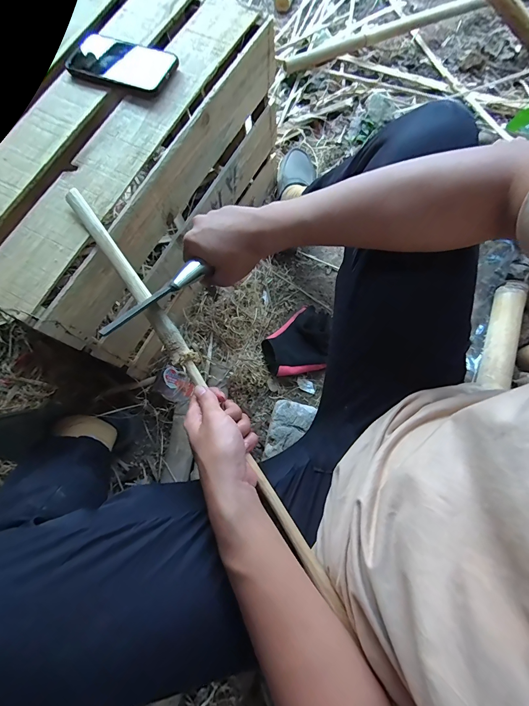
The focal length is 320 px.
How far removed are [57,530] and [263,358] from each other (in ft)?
1.572

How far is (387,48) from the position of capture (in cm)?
97.2

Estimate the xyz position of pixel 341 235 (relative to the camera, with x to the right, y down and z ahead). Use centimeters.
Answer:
(8.0, -12.2, 33.3)

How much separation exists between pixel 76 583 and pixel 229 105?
0.632 m

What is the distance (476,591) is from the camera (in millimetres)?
203

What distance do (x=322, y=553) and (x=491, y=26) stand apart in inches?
56.79

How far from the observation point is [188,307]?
70.9cm

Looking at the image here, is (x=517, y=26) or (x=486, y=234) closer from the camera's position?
(x=486, y=234)

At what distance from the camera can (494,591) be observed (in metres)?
0.195

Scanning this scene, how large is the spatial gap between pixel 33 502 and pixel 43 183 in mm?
403

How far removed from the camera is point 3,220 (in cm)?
42.3

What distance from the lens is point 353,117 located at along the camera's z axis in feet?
2.905

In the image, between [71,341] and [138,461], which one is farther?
[138,461]

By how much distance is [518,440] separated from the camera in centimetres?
20.7

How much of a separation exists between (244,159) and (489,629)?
2.323ft

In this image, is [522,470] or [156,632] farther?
[156,632]

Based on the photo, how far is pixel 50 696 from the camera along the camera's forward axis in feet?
0.717

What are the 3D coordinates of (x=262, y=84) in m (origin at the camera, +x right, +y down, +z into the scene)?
(-0.004, -0.470, 0.562)

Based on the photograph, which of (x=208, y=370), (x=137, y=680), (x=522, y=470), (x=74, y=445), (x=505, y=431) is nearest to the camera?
(x=522, y=470)

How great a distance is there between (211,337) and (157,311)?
321mm

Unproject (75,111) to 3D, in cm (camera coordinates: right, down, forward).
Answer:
(-27.1, -34.5, 46.0)

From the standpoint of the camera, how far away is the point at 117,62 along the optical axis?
47.1 centimetres

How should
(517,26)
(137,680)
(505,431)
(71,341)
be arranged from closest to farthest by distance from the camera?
(505,431)
(137,680)
(71,341)
(517,26)
